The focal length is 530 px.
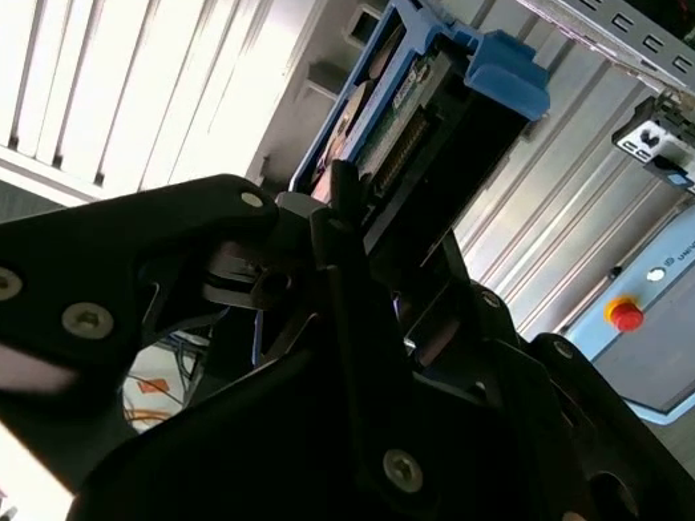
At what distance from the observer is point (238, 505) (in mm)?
61

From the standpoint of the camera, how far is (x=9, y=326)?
6.4cm

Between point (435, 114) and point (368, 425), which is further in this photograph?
point (435, 114)

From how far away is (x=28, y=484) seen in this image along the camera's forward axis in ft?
0.215

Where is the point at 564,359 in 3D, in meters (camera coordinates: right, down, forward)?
(0.048, 0.022, 0.117)

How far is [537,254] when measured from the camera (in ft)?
1.816

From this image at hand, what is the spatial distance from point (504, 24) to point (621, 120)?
145 mm

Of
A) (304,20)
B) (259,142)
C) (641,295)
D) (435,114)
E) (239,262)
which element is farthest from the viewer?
(641,295)

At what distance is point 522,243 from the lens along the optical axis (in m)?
0.546

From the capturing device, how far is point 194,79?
453 millimetres

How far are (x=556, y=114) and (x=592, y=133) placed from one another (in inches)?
1.62

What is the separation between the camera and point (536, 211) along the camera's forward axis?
0.525m

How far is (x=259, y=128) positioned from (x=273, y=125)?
1.6 centimetres

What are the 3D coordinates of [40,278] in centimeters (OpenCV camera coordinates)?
(-4.2, 0.2, 7.2)

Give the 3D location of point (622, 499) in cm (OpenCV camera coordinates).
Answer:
(5.1, 4.4, 9.6)

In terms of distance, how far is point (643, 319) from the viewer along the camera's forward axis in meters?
0.558

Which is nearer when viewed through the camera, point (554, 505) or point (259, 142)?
point (554, 505)

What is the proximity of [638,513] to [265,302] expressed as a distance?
0.080 m

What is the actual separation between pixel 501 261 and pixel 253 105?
0.298 metres

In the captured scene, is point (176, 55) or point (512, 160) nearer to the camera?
point (176, 55)

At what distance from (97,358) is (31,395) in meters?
0.010

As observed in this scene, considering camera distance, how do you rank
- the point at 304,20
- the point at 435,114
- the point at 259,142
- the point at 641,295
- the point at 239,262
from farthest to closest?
the point at 641,295
the point at 259,142
the point at 304,20
the point at 435,114
the point at 239,262

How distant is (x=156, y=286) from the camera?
0.092m
